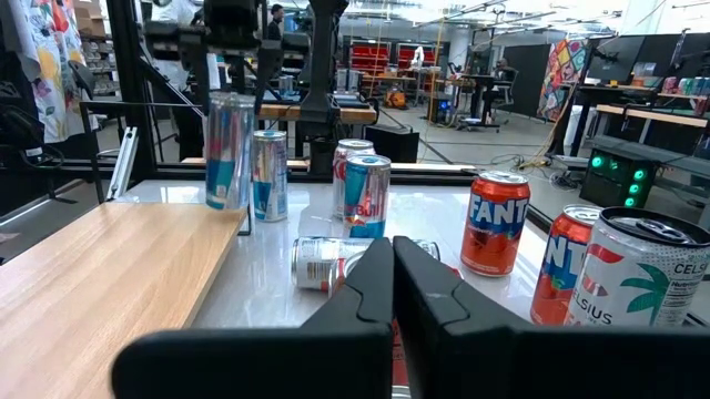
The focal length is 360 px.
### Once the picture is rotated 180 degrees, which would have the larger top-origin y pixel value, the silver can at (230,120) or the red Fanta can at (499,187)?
the silver can

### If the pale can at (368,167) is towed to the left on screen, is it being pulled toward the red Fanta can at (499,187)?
no

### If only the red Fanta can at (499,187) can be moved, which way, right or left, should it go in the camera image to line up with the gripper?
left

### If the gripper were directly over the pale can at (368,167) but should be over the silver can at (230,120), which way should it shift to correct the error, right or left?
left

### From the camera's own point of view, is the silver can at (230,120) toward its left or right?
left

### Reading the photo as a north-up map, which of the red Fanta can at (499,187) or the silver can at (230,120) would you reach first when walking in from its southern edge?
the red Fanta can

